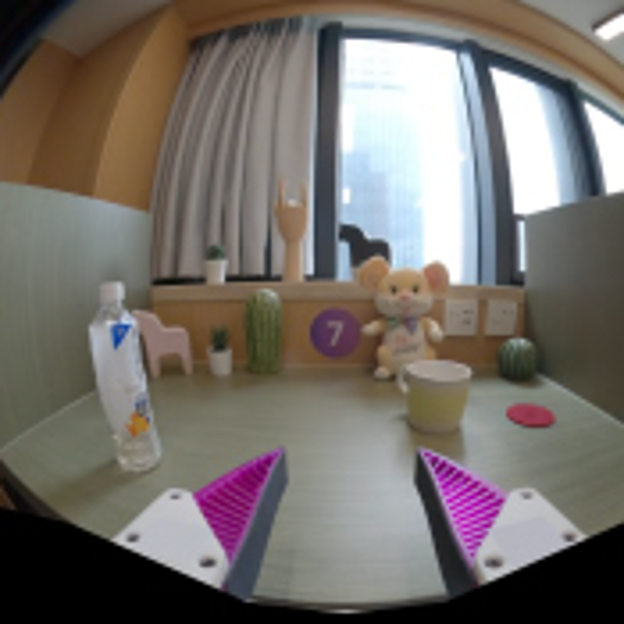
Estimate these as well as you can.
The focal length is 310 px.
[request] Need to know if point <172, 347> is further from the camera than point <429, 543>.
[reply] Yes
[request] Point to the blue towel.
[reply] No blue towel in view
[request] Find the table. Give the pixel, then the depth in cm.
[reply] <340, 468>, 32.0 centimetres
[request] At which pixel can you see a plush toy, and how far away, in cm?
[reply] <401, 312>, 61.6 centimetres
